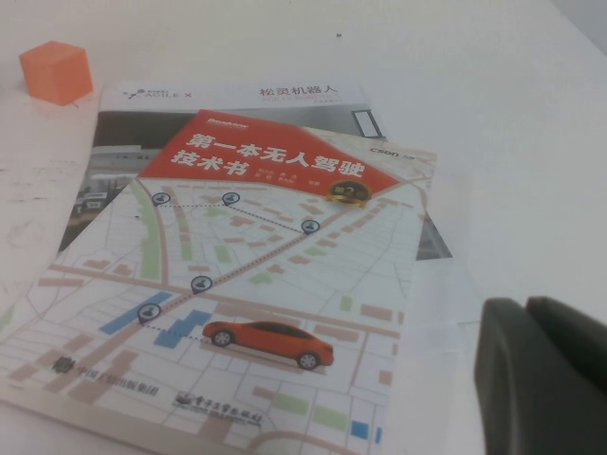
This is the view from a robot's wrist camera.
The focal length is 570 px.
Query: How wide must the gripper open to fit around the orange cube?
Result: 51 mm
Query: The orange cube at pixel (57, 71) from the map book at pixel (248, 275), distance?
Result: 262 mm
